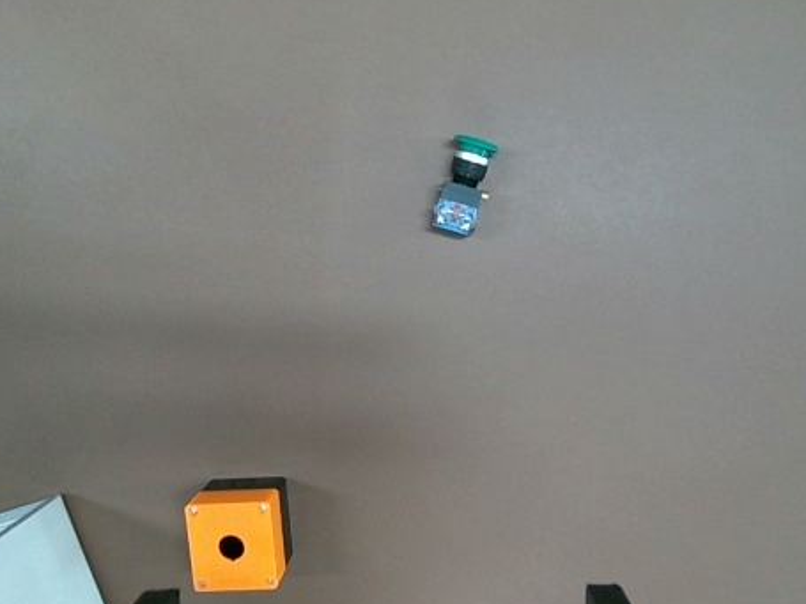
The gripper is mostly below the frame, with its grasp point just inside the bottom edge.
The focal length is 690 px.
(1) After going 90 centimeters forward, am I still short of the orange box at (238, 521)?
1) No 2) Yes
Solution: 1) No
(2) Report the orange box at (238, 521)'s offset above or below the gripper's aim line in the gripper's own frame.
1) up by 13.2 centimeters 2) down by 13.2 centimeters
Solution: 2) down by 13.2 centimeters
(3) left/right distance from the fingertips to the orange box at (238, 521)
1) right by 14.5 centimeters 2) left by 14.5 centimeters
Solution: 2) left by 14.5 centimeters
